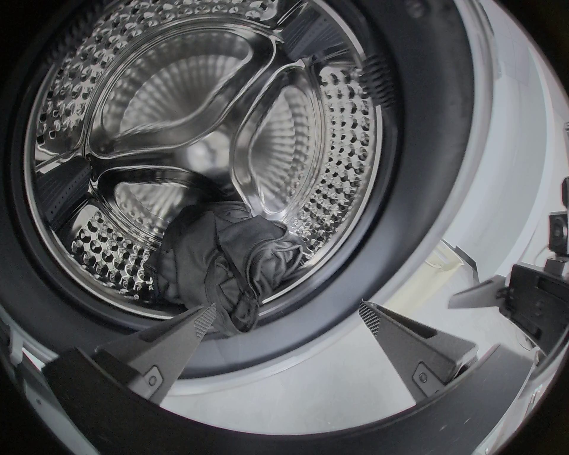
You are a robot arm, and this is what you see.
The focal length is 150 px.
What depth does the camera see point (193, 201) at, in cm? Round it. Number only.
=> 29
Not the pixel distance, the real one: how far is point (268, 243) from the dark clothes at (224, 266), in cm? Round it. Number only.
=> 6
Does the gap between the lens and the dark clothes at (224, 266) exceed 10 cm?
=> Yep
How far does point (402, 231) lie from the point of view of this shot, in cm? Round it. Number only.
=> 11
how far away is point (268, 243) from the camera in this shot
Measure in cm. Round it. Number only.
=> 21
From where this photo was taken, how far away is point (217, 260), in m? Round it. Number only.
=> 0.19
